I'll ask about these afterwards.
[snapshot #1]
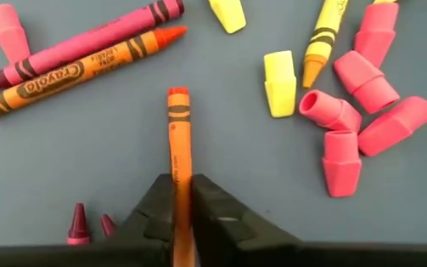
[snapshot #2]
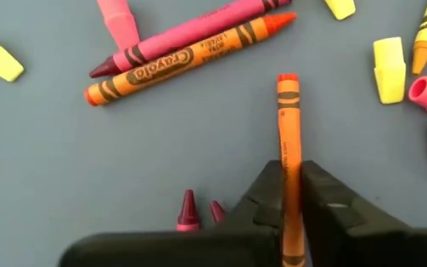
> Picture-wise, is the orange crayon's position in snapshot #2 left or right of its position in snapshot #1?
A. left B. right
B.
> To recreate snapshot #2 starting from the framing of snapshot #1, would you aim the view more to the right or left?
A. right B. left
B.
